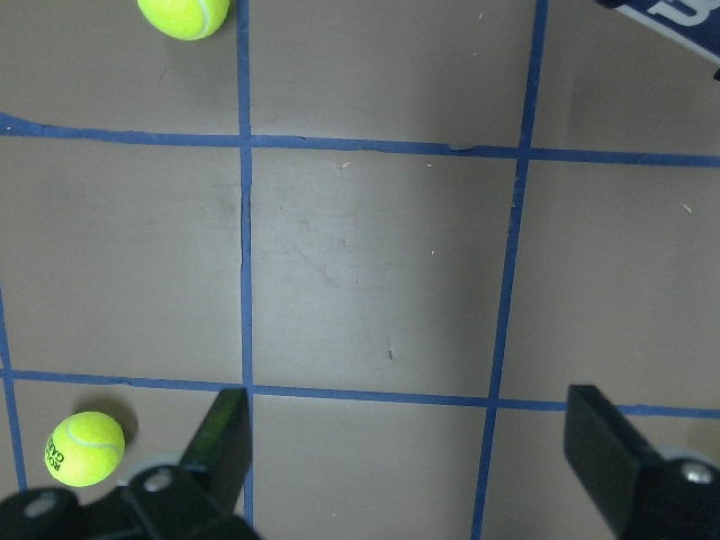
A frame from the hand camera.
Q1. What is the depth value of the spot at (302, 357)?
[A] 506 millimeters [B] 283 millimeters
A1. [A] 506 millimeters

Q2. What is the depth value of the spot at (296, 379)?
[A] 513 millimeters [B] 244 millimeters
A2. [A] 513 millimeters

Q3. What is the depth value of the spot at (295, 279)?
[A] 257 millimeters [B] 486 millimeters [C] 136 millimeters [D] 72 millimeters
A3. [B] 486 millimeters

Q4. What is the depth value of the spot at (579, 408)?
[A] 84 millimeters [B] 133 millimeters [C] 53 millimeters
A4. [B] 133 millimeters

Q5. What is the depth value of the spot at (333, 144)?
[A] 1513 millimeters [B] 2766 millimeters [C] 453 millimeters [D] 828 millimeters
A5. [C] 453 millimeters

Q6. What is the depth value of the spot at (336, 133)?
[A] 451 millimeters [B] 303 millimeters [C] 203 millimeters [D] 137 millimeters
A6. [A] 451 millimeters

